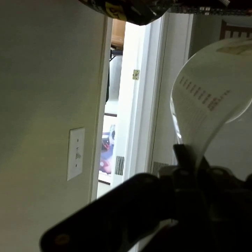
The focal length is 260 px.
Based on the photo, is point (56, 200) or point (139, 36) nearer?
point (56, 200)

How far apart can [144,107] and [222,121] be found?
170.4 cm

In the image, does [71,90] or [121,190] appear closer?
[121,190]

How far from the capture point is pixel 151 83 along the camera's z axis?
1814mm

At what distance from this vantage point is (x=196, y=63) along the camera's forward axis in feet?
0.57

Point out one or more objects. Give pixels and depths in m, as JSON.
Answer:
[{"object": "black snack bag", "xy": [137, 14], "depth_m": 0.385}]

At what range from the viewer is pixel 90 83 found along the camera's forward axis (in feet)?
1.88

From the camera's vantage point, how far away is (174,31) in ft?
6.18

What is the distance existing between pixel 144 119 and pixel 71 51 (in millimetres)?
1344

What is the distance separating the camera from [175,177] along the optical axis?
4.84 inches

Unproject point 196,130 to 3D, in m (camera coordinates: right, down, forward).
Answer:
(0.040, 0.003, 0.142)

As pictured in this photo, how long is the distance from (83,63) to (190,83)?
1.340 feet

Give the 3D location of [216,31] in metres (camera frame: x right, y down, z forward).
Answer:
(0.723, -0.756, 2.007)

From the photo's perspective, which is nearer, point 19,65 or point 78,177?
point 19,65

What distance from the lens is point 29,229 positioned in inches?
18.08

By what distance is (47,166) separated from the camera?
47.7cm

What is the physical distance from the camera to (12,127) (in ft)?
1.28

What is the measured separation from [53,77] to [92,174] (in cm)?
27.8
